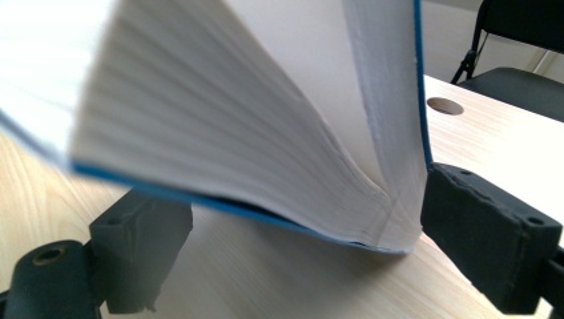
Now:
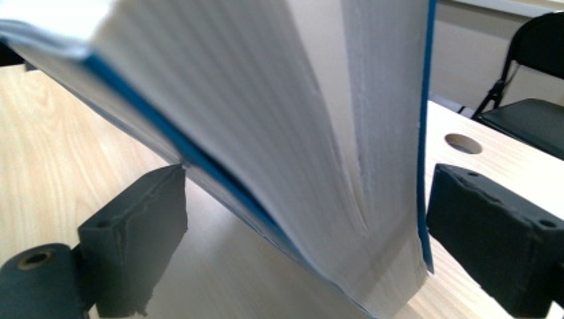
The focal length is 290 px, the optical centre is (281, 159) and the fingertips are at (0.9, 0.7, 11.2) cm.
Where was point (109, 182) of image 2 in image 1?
[95, 190]
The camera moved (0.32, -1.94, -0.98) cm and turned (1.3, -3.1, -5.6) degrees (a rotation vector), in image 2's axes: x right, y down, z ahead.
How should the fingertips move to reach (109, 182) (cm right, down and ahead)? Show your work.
Same point in image 1: (95, 190)
Lens distortion: small
Corrected for the turn = (95, 190) rotated by (-1.3, 3.1, 5.6) degrees = (114, 179)
Disparity in x = 114 - 109 = 5 px, too small to triangulate
Estimated depth ≈ 29.1 cm
Right of the camera ≈ -17.4 cm
Down from the camera ≈ 2.4 cm
From the fingertips = (right, down, depth) - fingertips = (-17.4, 2.4, 29.1) - (0.9, 0.7, 11.2) = (-18.3, 1.7, 17.9) cm
Would the fingertips close on that exact spot? no
